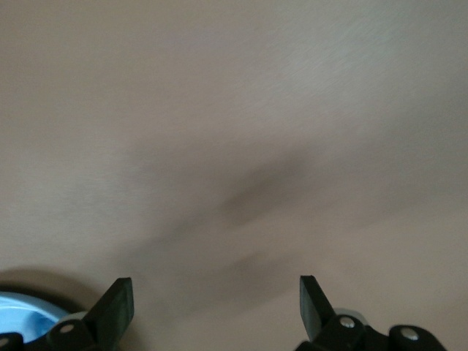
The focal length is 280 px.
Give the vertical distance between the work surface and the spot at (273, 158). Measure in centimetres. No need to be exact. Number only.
0
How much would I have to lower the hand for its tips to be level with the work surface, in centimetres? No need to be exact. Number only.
5
